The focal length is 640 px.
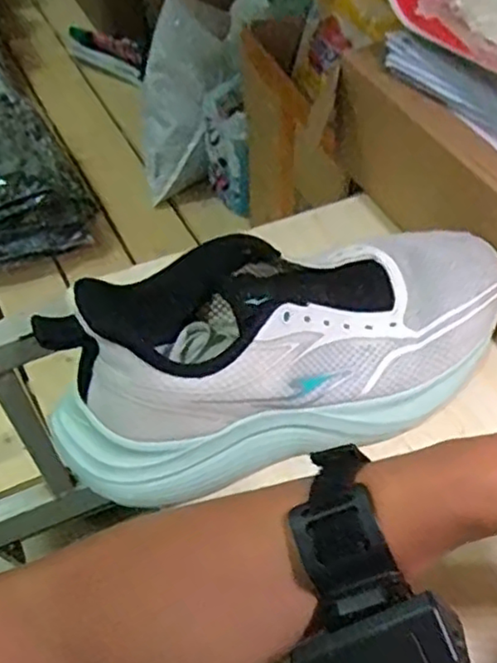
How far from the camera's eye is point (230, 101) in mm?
1030

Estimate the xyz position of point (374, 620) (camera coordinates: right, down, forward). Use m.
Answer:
(0.052, 0.119, 0.243)

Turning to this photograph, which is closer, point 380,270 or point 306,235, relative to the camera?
point 380,270

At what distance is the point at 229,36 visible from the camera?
1.02 meters

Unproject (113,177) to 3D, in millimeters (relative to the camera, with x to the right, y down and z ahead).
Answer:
(-236, -252, 1248)

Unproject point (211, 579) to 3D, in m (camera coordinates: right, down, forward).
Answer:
(-0.016, 0.108, 0.263)

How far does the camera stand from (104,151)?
1.23 meters

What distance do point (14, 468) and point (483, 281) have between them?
59.0 cm

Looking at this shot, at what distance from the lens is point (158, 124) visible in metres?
1.09

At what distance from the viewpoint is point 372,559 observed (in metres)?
0.25

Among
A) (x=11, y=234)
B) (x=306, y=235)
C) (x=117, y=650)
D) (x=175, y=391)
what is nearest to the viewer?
(x=117, y=650)

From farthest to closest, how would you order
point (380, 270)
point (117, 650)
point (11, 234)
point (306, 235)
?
point (11, 234)
point (306, 235)
point (380, 270)
point (117, 650)

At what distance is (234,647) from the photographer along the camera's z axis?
0.26 metres

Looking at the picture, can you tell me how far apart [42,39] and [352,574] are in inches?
52.89

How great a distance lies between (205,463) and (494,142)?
0.28 meters

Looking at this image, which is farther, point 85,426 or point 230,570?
point 85,426

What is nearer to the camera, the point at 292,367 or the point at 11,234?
the point at 292,367

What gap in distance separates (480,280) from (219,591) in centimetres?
24.1

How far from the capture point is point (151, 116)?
3.674 feet

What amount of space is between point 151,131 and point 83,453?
862 millimetres

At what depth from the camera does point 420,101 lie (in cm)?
48.9

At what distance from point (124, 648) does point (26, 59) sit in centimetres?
133.0

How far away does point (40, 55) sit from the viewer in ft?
4.53
